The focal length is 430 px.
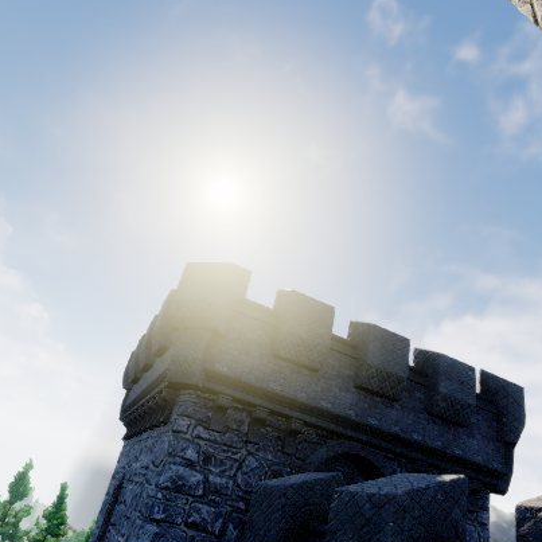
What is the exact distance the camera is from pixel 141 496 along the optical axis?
10.0 m

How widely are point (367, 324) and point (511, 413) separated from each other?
220 inches

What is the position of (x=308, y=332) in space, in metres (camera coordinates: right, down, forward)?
(0.95, 1.64, 11.13)

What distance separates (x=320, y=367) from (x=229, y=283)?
324 cm

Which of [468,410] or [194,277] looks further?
[468,410]

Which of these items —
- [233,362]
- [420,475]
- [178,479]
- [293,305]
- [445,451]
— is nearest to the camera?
[420,475]

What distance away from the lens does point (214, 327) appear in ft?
33.6

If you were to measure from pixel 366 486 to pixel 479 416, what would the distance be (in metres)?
8.80

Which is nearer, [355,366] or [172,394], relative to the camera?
[172,394]

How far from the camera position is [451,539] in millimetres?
5266

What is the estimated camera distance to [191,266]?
37.0ft

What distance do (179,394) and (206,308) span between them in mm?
2364

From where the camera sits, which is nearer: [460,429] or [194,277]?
[194,277]

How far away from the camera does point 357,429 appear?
11315 mm

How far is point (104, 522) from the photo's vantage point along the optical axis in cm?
1300

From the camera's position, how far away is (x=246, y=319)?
36.5 ft

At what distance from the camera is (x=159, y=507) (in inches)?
354

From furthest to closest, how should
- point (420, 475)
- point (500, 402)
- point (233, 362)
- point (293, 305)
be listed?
point (500, 402), point (293, 305), point (233, 362), point (420, 475)

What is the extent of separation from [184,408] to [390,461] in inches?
236

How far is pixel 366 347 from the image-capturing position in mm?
11894

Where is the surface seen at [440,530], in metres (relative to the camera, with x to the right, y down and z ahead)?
(2.10, 3.25, 5.25)

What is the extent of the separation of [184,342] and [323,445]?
4546mm

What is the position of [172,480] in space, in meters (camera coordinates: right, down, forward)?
(-2.21, 4.72, 9.28)
